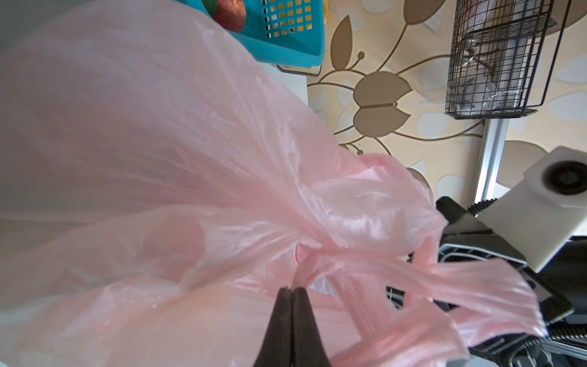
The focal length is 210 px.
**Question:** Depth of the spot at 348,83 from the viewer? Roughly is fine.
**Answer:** About 0.55 m.

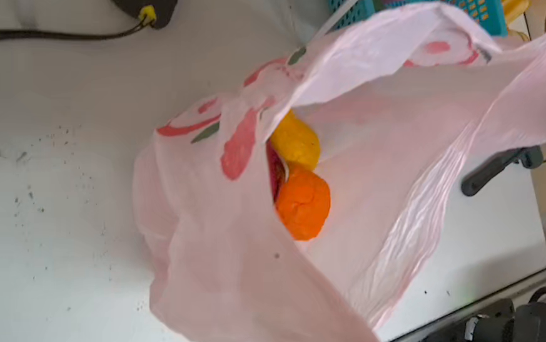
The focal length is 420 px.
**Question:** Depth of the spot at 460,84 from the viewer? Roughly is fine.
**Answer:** About 0.26 m.

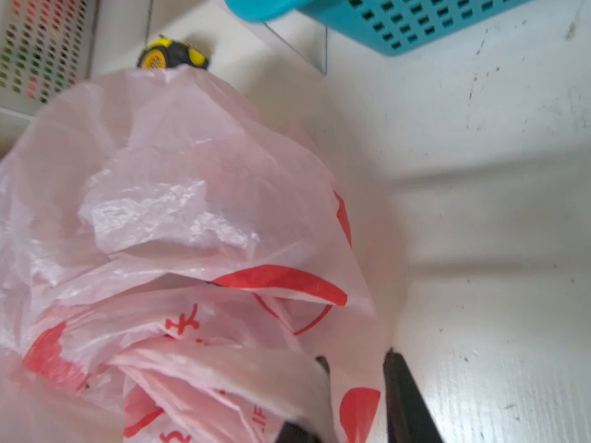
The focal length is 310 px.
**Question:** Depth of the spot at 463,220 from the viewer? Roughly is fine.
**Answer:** About 0.16 m.

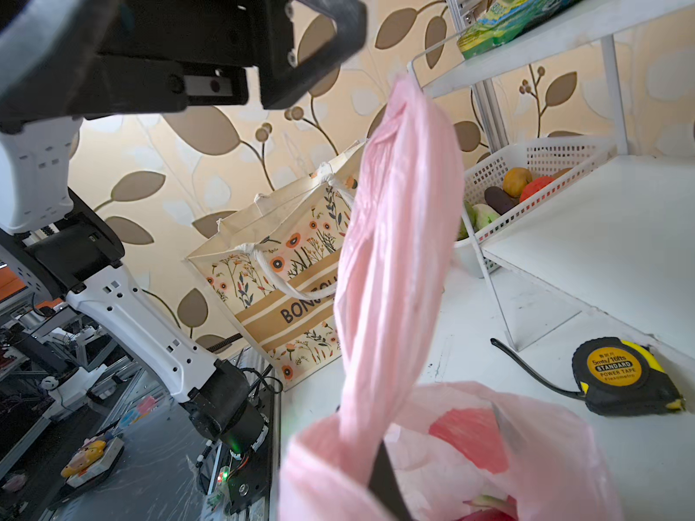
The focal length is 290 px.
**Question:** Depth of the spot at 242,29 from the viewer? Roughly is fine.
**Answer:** About 0.16 m.

